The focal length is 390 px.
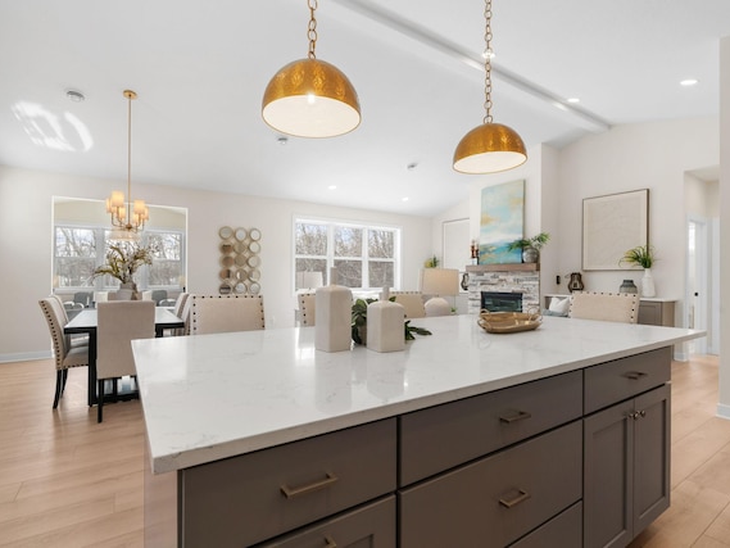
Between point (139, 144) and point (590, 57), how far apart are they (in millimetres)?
4958

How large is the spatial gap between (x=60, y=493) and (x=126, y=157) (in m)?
4.24

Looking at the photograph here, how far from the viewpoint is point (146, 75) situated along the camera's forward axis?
3.60m

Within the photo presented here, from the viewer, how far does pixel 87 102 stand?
12.6ft

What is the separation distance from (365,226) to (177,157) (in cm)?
386

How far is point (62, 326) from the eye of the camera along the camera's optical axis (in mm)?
3217

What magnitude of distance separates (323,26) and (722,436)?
173 inches

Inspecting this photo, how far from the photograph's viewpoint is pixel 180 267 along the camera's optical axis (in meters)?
8.00

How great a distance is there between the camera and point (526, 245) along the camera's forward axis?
19.5 feet

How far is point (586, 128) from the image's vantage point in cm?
567

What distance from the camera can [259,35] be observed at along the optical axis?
3.37m

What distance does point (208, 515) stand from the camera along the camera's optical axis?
0.62 metres

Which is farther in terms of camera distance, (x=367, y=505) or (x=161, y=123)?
(x=161, y=123)

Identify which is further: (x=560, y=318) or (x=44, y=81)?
(x=44, y=81)

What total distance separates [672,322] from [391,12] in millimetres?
5096

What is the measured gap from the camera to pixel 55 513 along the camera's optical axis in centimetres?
180

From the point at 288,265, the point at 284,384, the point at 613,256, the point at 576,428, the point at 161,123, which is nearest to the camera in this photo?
the point at 284,384

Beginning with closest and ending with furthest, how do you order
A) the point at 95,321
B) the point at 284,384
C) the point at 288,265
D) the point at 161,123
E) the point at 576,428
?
the point at 284,384 < the point at 576,428 < the point at 95,321 < the point at 161,123 < the point at 288,265

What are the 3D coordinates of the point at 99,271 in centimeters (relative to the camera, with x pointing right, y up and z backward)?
(-257, 2, -373)

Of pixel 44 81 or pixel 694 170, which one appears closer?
pixel 44 81

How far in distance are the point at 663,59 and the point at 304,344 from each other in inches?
168

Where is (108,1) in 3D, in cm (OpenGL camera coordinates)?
(-191, 202, -287)

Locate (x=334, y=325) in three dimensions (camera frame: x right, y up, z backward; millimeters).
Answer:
(-105, -174, -1322)
